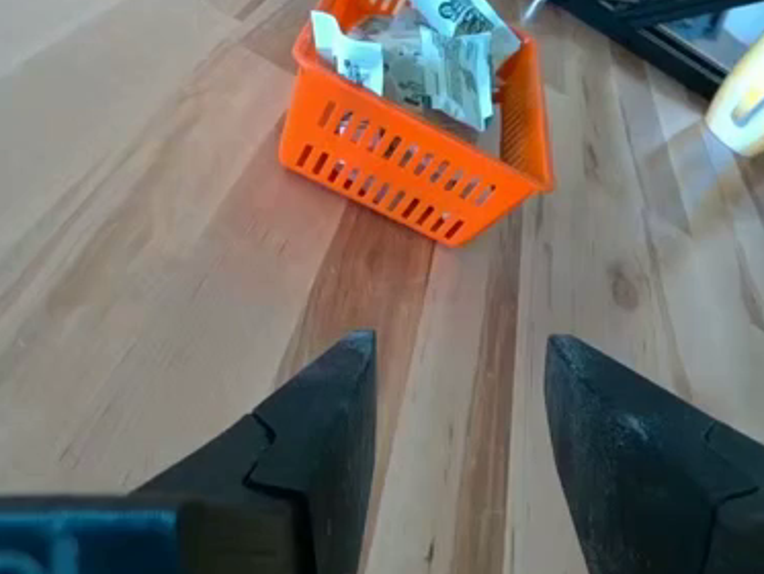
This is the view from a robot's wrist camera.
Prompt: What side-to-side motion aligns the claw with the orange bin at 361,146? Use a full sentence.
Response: Centering the tool tip on the orange bin at 361,146 calls for a sideways translation of 3.0 centimeters left.

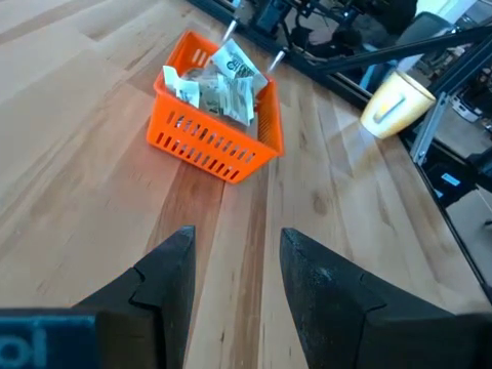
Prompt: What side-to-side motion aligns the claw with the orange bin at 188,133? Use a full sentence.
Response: Centering the tool tip on the orange bin at 188,133 calls for a sideways translation of 3.0 centimeters left.

